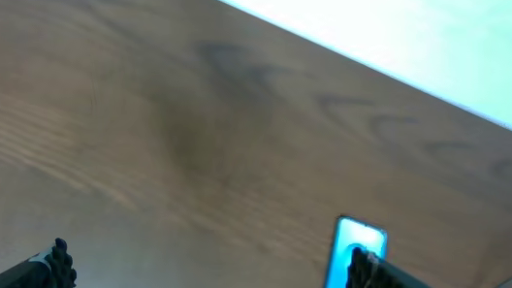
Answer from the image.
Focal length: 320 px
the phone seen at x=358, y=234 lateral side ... right
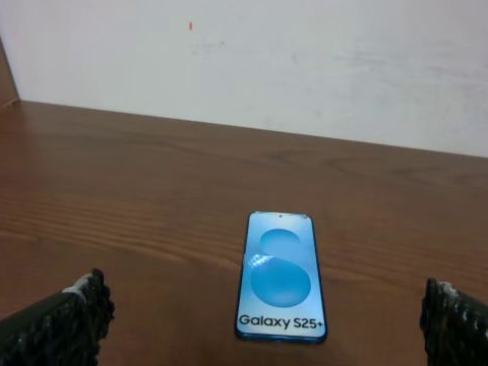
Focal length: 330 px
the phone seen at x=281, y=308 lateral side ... right
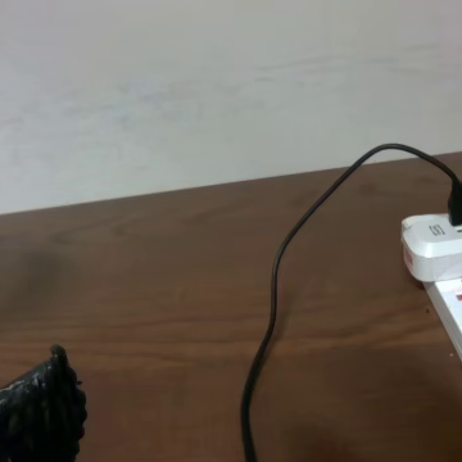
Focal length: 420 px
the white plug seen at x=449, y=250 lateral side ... right
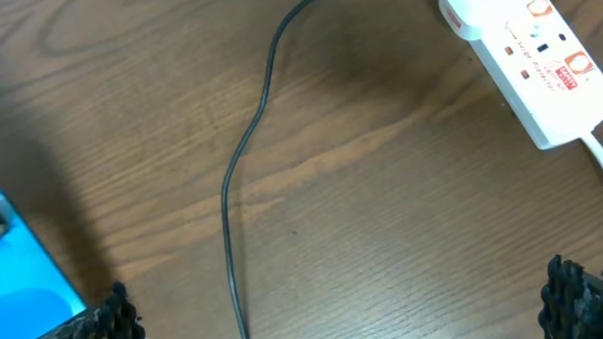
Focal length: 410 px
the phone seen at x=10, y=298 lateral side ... left
